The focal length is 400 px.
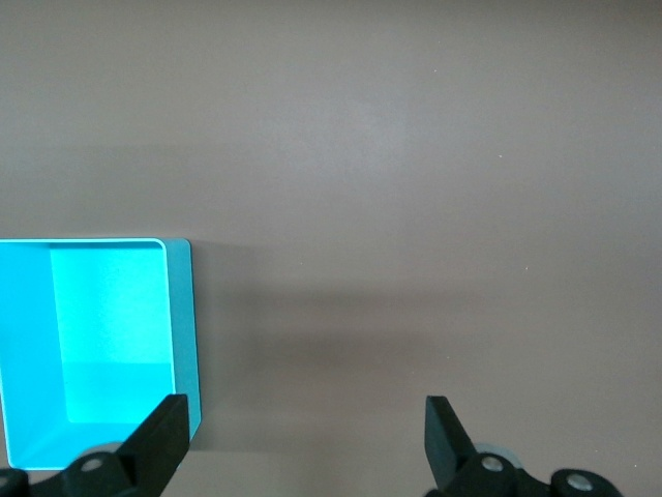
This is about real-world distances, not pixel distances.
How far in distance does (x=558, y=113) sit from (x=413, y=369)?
424 millimetres

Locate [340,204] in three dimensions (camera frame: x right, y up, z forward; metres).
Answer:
(0.010, 0.070, 0.585)

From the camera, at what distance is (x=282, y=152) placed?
57.6 centimetres

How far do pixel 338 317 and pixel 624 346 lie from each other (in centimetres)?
43.5

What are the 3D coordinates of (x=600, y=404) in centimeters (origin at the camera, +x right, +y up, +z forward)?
(41.4, -23.5, 61.7)

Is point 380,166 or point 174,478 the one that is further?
point 174,478

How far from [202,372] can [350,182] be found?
376 millimetres

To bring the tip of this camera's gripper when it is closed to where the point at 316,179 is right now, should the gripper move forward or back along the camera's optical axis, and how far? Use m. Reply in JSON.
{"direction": "forward", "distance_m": 0.416}

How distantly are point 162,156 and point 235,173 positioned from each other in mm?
109

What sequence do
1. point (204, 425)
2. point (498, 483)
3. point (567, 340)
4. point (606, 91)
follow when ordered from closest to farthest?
point (498, 483) → point (606, 91) → point (567, 340) → point (204, 425)

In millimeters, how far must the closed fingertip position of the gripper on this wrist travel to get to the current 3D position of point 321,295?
443

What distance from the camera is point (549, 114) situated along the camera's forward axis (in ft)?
1.817

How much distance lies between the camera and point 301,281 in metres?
0.605

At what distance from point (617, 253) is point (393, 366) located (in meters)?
0.368

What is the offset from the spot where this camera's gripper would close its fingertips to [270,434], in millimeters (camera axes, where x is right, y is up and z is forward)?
(-93, -231, 483)

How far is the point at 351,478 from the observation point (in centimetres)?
65.4

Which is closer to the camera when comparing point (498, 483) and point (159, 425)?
point (498, 483)

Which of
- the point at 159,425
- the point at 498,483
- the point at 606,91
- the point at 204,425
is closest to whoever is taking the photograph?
the point at 498,483

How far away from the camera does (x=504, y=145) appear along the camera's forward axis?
56.3cm

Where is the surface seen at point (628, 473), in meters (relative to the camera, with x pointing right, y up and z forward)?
(0.467, -0.350, 0.633)

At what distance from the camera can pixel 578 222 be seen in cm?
57.6

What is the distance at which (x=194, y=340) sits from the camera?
2.024 ft

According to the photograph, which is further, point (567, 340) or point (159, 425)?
point (567, 340)

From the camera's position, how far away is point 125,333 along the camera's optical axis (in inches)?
24.53

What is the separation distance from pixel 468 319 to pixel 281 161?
1.192 ft

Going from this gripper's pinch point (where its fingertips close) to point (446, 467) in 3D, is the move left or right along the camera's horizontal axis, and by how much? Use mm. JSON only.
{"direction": "right", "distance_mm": 45}

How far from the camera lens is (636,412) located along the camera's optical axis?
0.617 meters
